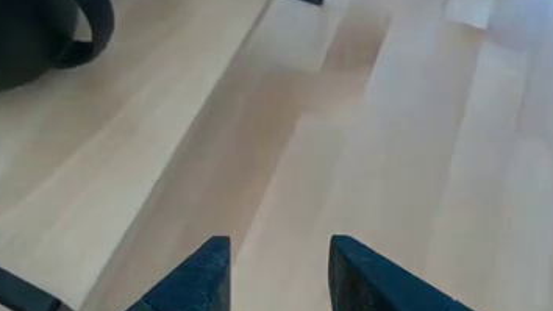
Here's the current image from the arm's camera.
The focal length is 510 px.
The distance from the camera to point 356,111 is 0.481 meters.
Of point 288,260 and point 8,286, the more distant from the viewpoint is point 288,260.
The 3D distance between point 288,260 and point 310,263 comes to 0.018 meters.
